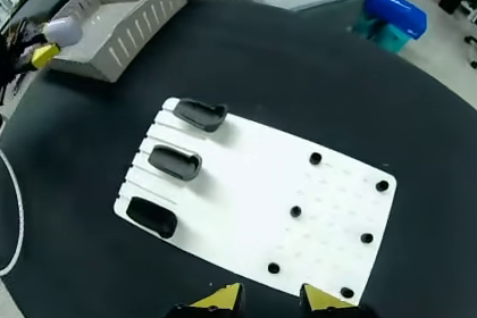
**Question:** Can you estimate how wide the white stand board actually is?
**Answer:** 15.8 cm

